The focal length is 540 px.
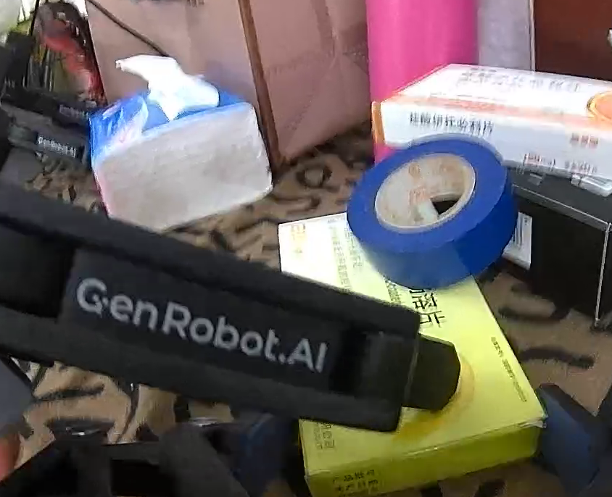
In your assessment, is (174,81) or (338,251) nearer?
(338,251)

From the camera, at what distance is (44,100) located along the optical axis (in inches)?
17.37

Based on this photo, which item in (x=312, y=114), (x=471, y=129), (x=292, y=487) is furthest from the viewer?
(x=312, y=114)

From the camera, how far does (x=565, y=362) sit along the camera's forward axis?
0.158 m

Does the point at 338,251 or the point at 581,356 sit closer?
the point at 581,356

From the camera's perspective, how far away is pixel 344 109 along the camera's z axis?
0.345 metres

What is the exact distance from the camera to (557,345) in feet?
0.544

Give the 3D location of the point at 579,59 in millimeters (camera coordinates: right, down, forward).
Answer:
(138, -101, 244)

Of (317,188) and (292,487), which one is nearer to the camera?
(292,487)

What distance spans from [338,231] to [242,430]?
0.122m

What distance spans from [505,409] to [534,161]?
10.0 centimetres

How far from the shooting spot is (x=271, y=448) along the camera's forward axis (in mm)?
110

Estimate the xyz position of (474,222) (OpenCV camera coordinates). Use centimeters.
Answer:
(5.1, -0.8, 16.0)

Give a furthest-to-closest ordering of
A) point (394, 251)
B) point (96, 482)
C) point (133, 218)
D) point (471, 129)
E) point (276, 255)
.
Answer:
point (133, 218), point (276, 255), point (471, 129), point (394, 251), point (96, 482)

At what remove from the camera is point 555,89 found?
204 mm

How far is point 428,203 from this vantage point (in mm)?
178

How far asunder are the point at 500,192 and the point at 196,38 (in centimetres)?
28.5

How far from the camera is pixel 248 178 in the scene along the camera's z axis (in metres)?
0.314

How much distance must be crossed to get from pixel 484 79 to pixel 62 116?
1.126ft

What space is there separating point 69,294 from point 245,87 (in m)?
0.261

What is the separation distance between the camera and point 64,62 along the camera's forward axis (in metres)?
0.615

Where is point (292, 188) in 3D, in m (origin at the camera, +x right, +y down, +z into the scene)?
(-0.008, -0.035, 0.319)

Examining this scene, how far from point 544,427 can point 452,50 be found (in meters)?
0.214
